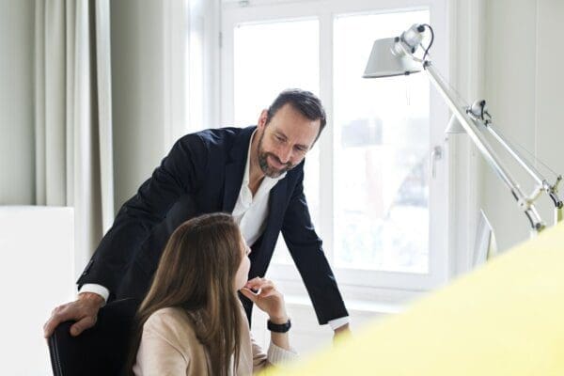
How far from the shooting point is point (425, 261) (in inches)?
98.7

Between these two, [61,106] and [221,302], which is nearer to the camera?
[221,302]

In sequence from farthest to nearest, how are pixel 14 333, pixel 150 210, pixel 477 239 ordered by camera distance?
pixel 14 333, pixel 150 210, pixel 477 239

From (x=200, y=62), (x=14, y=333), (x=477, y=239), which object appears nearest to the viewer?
(x=477, y=239)

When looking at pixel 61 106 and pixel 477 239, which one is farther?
pixel 61 106

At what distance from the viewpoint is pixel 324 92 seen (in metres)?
2.59

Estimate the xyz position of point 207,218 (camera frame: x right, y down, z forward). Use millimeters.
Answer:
(-176, 72, 1465)

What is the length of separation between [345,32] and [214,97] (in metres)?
0.64

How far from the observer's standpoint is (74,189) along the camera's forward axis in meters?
2.60

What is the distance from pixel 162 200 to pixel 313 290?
521 mm

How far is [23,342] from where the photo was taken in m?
2.30

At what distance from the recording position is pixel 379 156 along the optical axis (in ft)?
8.32

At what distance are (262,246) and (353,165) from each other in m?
0.92

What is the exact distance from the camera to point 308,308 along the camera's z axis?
2486 mm

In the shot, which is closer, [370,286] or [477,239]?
[477,239]

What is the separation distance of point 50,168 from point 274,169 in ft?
4.42

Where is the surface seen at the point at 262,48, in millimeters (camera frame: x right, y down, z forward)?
(-84, -612, 2721)

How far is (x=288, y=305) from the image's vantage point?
2.52 meters

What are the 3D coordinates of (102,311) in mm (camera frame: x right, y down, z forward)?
(-379, 262, 1315)

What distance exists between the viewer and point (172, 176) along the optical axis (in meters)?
1.60

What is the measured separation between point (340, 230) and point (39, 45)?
59.5 inches

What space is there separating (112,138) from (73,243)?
1.64ft

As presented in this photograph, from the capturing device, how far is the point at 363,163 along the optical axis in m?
2.57
